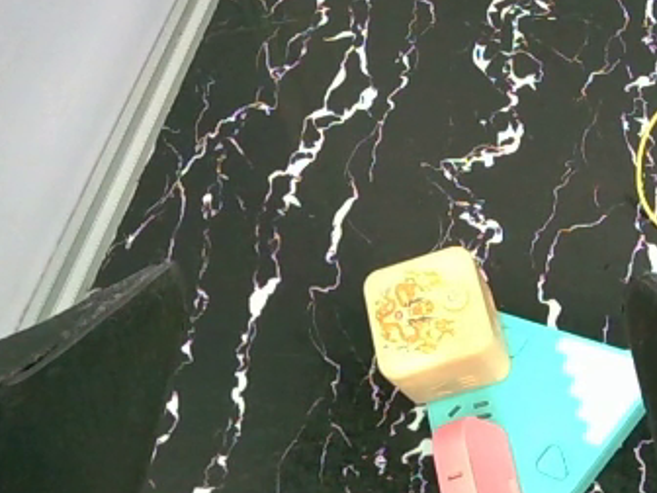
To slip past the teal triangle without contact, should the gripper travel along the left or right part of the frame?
left
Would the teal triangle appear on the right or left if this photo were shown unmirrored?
right
